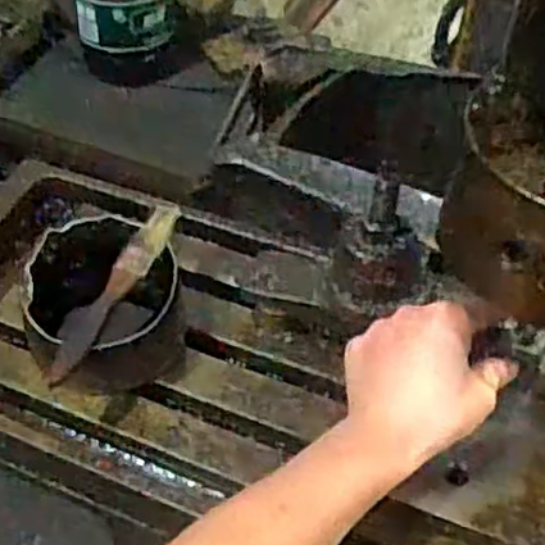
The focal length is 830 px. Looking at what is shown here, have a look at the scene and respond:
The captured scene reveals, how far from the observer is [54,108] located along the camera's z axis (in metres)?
1.624

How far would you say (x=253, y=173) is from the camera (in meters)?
0.657

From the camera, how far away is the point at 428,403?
0.432 m

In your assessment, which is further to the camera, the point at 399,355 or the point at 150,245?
the point at 150,245

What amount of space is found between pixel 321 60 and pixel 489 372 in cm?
38.9

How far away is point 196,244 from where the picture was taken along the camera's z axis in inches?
24.26

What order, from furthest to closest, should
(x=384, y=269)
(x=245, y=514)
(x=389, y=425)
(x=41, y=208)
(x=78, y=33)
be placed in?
(x=78, y=33), (x=41, y=208), (x=384, y=269), (x=389, y=425), (x=245, y=514)

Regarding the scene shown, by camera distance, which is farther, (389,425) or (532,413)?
(532,413)

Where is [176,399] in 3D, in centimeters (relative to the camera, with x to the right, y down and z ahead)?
(-6.3, 8.3, 52.8)

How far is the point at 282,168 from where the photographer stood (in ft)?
2.155

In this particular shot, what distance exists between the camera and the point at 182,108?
60.82 inches

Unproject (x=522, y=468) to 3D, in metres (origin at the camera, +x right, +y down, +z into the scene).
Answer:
(0.142, 0.113, 0.482)

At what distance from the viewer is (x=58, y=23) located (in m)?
1.566

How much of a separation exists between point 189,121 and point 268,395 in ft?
3.570

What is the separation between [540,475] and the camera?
478 millimetres

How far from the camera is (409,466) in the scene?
41.2cm

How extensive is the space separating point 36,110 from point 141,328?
1.228m

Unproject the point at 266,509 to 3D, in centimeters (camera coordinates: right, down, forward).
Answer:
(-0.3, 10.4, 35.5)

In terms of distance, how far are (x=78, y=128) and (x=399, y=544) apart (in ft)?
4.302

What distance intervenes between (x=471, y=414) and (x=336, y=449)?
3.32 inches

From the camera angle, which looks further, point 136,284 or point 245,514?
point 136,284

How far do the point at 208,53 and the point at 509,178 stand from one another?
4.132 feet

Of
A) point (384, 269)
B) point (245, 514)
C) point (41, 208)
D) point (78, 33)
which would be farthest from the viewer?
point (78, 33)
